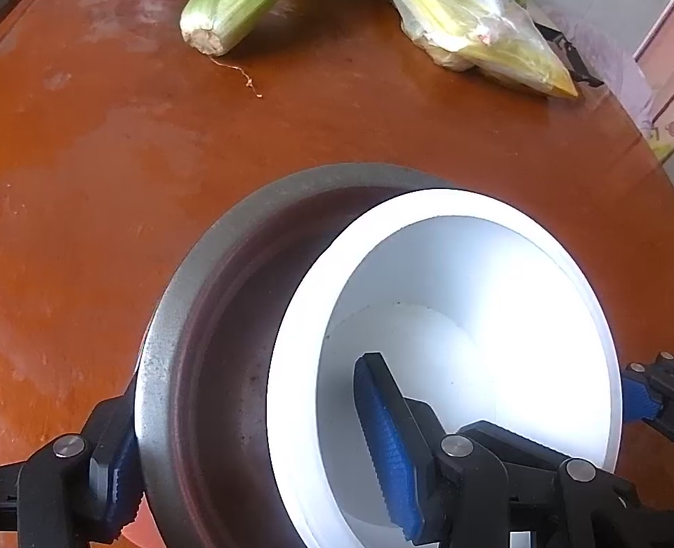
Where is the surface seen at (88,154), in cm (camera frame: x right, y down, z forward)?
(-13.1, -6.4, 19.7)

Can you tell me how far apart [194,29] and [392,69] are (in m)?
0.171

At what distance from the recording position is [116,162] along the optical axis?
0.201m

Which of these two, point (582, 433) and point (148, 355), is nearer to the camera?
point (148, 355)

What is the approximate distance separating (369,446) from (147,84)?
0.811 feet

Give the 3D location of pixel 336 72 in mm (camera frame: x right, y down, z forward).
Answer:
(4, -154, 309)

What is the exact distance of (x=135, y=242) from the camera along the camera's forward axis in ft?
0.603

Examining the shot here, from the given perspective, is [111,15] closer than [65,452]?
No

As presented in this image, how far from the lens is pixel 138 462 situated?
0.080 m

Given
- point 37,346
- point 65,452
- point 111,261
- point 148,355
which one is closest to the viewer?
point 65,452

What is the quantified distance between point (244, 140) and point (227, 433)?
18.7 cm

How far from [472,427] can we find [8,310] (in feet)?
0.591

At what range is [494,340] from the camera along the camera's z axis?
14.5 centimetres

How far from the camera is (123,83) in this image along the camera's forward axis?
0.231 meters

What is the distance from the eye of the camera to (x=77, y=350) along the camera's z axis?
15.1 cm

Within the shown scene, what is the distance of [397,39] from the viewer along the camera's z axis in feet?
1.237

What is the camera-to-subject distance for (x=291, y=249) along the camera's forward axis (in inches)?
4.48

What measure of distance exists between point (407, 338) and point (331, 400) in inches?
1.34

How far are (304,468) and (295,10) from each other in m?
0.390

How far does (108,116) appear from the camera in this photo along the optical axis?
0.214 m

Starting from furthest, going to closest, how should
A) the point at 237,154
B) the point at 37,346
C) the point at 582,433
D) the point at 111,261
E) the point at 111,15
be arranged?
the point at 111,15 > the point at 237,154 > the point at 111,261 > the point at 37,346 > the point at 582,433

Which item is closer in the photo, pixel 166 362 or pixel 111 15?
pixel 166 362

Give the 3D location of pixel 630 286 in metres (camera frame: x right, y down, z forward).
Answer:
(0.258, 0.014, 0.316)
